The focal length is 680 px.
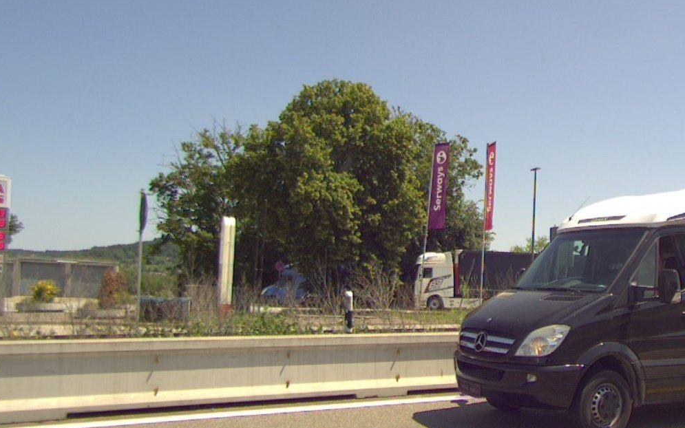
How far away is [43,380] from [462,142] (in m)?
45.6

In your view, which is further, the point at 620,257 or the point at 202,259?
the point at 202,259

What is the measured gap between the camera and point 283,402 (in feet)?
27.1

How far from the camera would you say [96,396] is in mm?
7826

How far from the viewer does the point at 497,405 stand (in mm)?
7763

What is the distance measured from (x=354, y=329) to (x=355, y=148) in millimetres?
23585

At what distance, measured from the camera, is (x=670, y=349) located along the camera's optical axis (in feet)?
22.0

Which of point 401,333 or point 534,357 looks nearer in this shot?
point 534,357

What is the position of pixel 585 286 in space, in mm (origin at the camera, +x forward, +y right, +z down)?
(7075, 2647, 745)

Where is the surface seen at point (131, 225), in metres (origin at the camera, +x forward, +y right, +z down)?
(12.00, -3.37, 0.22)

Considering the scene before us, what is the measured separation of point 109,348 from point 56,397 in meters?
0.69

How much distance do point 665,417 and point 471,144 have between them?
45.6 meters

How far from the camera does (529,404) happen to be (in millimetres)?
7821

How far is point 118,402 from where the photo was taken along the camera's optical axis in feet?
25.8

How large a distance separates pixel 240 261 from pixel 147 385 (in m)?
43.3

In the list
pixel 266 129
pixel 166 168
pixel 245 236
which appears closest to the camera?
pixel 266 129

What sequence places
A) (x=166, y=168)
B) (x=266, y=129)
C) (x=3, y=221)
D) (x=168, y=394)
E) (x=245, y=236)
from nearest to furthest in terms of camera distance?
1. (x=168, y=394)
2. (x=3, y=221)
3. (x=266, y=129)
4. (x=245, y=236)
5. (x=166, y=168)

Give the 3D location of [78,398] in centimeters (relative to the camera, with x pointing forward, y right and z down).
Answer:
(776, -278, 192)

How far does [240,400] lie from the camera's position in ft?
27.3

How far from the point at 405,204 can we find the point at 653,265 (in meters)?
24.7

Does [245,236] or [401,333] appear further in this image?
[245,236]

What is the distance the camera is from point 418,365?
365 inches

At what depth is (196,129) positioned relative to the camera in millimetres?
51571
